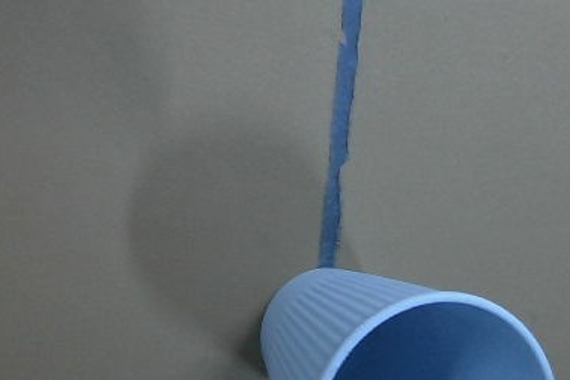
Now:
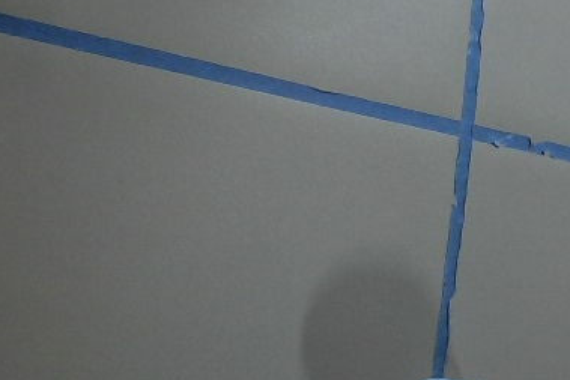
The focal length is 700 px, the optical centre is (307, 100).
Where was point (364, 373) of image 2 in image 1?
[222, 266]
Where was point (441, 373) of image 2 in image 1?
[330, 262]
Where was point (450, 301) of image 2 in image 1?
[341, 169]
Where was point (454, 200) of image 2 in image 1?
[344, 37]
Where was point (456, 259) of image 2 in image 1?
[349, 114]
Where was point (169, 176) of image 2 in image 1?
out of view
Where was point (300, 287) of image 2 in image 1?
[121, 160]
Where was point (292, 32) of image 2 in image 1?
out of view
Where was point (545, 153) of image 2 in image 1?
out of view
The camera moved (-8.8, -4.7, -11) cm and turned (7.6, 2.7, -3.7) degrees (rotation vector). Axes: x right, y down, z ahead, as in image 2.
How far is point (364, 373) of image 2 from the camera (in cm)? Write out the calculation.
Match in image 1: (222, 266)
Lens distortion: small
Without the rotation = (222, 266) rotated by (-7.6, -2.7, 3.7) degrees = (170, 362)
Disparity in x = 170 - 364 = -194 px
Pixels from centre = 170 - 307 = -137 px
Depth = (focal length * move right - pixels from centre * move ahead) / disparity = (700 * (-8.8) - (-137) * (-11)) / (-194) = (-6160 - 1507) / (-194) = -7667 / (-194) = 39.5 cm
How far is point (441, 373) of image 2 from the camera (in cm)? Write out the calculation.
Match in image 1: (330, 262)
Lens distortion: small
Without the rotation = (330, 262) rotated by (-7.6, -2.7, 3.7) degrees = (283, 364)
Disparity in x = 283 - 441 = -158 px
Pixels from centre = 283 - 307 = -24 px
Depth = (focal length * move right - pixels from centre * move ahead) / disparity = (700 * (-8.8) - (-24) * (-11)) / (-158) = (-6160 - 264) / (-158) = -6424 / (-158) = 40.7 cm
